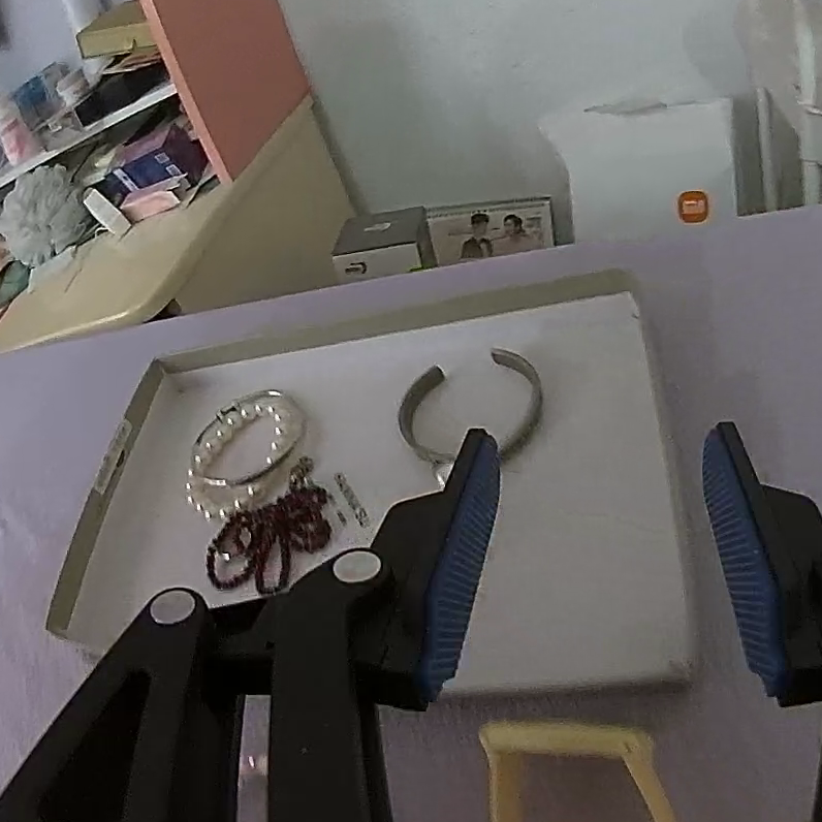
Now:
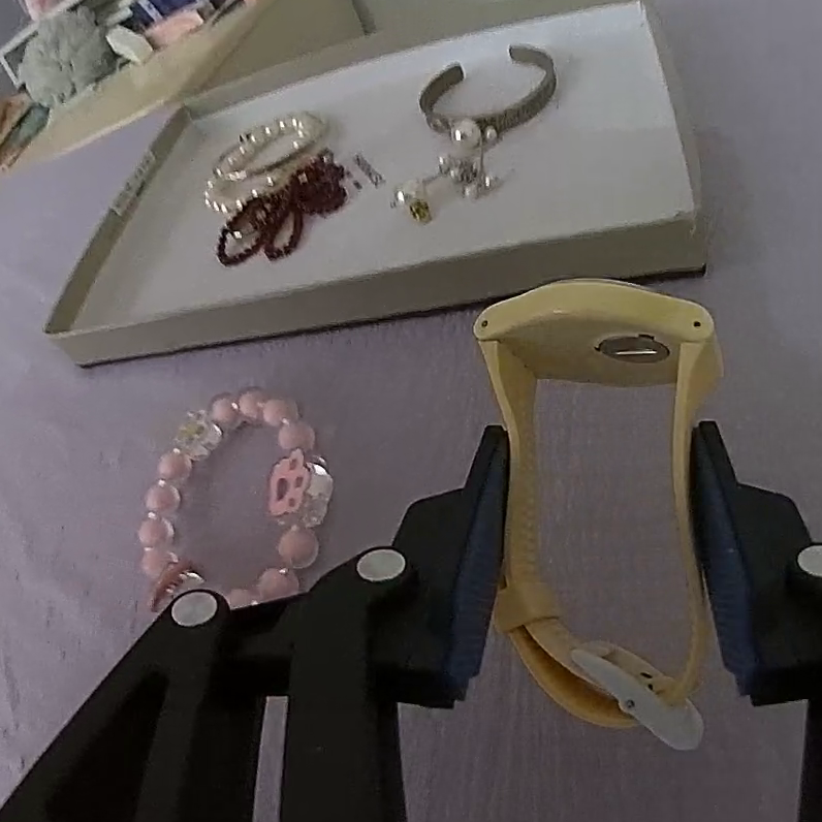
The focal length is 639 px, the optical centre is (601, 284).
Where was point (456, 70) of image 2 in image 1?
[437, 373]
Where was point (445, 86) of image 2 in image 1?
[425, 390]
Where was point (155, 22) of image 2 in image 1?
[131, 194]
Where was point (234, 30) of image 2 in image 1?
[213, 215]
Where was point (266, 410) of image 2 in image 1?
hidden
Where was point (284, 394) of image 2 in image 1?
hidden
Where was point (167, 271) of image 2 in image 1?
[157, 568]
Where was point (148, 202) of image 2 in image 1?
[129, 476]
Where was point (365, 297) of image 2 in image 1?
hidden
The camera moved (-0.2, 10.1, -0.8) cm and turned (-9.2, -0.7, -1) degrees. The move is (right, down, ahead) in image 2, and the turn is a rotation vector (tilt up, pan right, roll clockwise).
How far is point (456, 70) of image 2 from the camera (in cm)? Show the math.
Match in image 1: (437, 373)
Lens distortion: too large to triangulate
Depth ≈ 30.4 cm
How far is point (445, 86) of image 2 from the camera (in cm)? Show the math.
Match in image 1: (425, 390)
Lens distortion: too large to triangulate
Depth ≈ 30.4 cm
